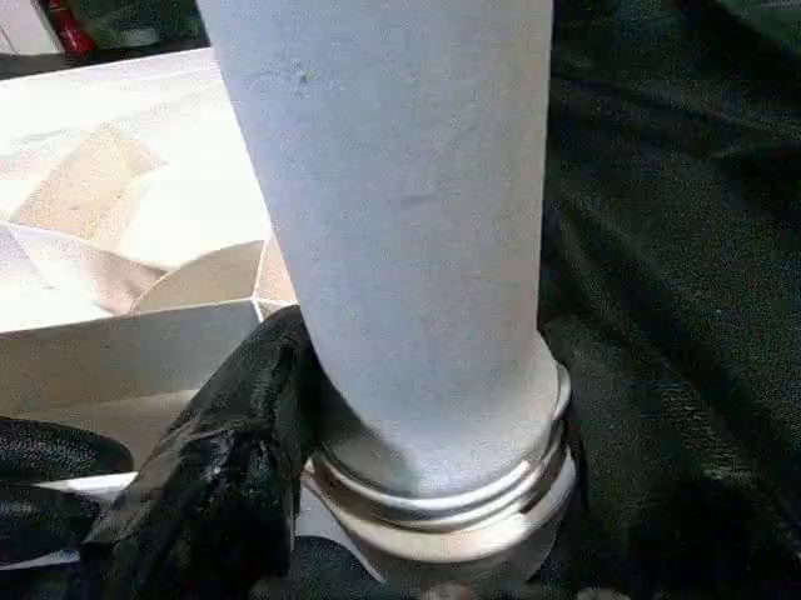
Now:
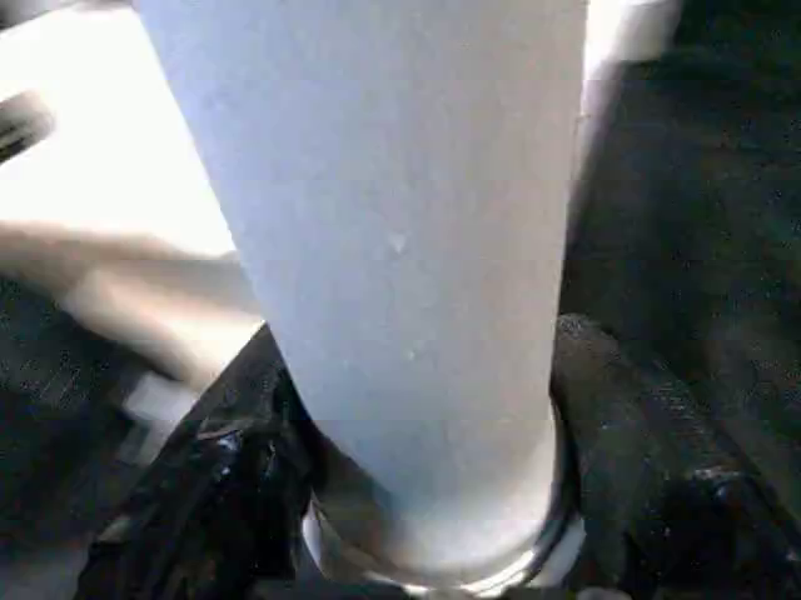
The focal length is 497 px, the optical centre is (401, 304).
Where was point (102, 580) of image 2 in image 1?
on the gripper
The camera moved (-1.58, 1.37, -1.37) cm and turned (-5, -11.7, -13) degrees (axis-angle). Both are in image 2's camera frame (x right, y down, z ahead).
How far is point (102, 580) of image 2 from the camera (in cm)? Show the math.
In image 1: it moves with the camera, so can't triangulate
Estimated depth ≈ 5.4 cm
